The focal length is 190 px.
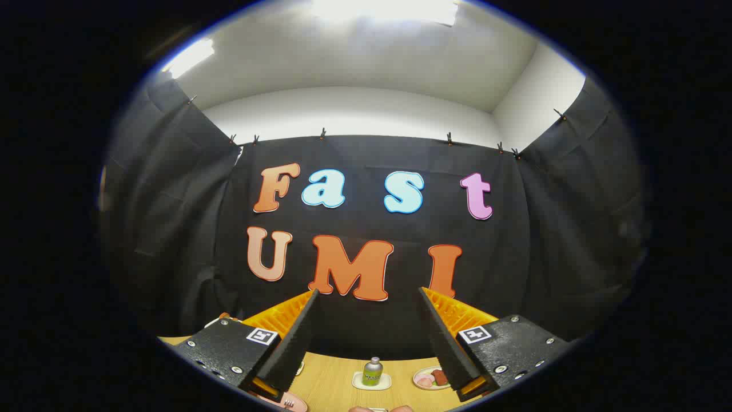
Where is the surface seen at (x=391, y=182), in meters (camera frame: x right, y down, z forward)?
(0.101, -0.173, 0.906)

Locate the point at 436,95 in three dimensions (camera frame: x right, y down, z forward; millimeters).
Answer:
(1053, -2193, 2316)

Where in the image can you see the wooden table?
(334, 377)

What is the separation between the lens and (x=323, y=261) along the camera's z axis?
0.785m

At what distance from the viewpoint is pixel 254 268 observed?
31.06 inches

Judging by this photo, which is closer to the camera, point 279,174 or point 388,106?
point 279,174

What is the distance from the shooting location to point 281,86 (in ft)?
6.939

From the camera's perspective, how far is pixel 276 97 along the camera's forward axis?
2187 millimetres

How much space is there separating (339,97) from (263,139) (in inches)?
65.16

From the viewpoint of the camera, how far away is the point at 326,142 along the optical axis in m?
1.046

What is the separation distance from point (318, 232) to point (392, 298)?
0.470m

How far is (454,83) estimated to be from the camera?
6.404 ft

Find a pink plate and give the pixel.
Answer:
(289, 402)

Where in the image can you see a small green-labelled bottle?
(373, 371)

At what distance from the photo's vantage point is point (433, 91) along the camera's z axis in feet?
7.375

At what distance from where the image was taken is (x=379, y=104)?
2175 millimetres

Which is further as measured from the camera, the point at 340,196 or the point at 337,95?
the point at 337,95

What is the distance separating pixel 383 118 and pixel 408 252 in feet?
6.681

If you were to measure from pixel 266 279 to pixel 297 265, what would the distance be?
0.671 feet
